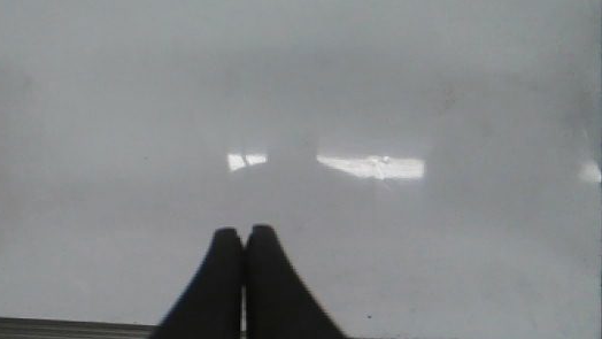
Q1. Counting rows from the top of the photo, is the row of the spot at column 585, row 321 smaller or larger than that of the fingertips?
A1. larger

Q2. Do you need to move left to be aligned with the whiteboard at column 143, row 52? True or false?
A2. true

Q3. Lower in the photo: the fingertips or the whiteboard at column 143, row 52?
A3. the fingertips

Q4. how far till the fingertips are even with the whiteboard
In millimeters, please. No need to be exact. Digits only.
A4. 204

